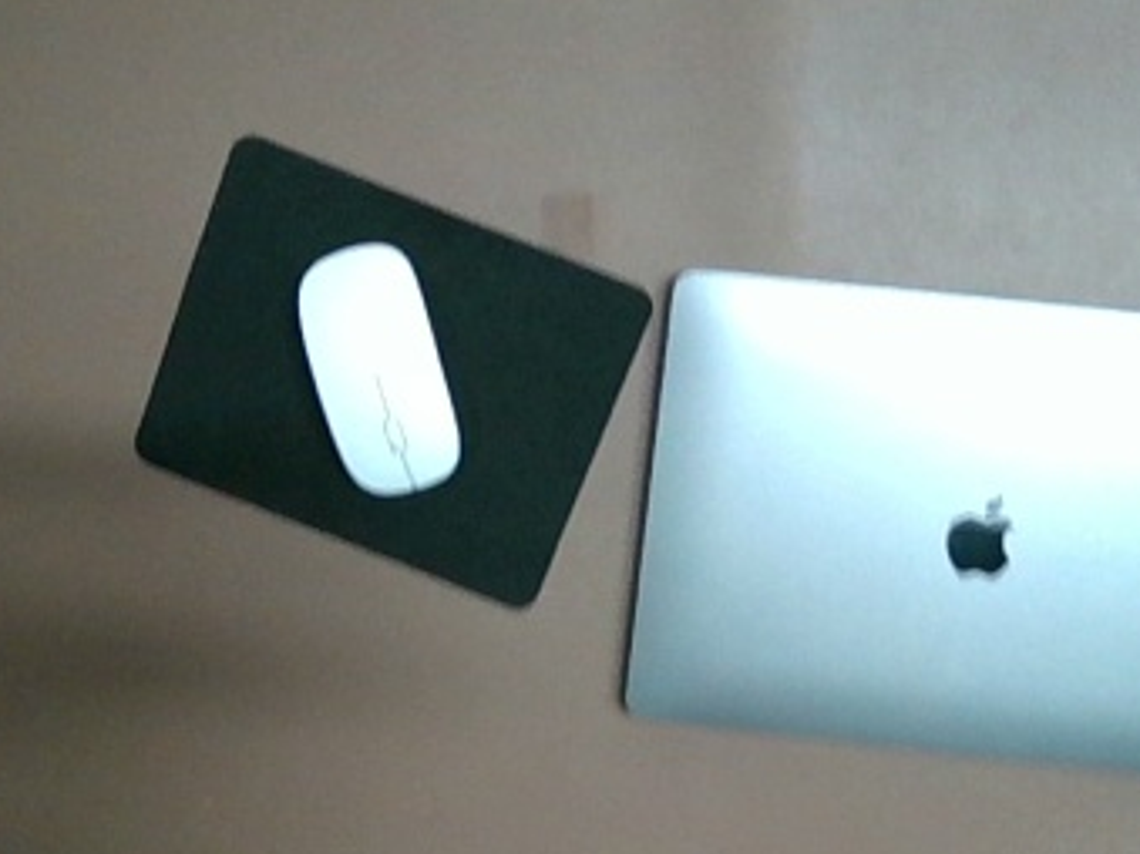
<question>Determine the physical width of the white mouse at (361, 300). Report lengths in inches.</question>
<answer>2.3 inches</answer>
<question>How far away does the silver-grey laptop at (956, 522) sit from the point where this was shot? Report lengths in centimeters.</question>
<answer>59.6 centimeters</answer>
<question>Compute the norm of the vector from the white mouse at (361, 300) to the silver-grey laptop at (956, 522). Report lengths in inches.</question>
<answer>11.4 inches</answer>
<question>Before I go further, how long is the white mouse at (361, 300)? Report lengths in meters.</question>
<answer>0.112 meters</answer>
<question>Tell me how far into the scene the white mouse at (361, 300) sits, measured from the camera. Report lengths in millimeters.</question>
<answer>584 millimeters</answer>
